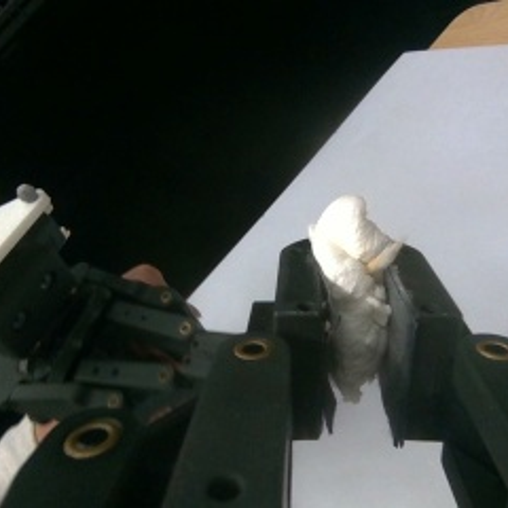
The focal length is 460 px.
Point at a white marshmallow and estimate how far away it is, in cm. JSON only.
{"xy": [352, 307], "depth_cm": 9.0}
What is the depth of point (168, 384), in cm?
18.3
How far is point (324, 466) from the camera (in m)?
0.278
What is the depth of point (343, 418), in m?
0.289
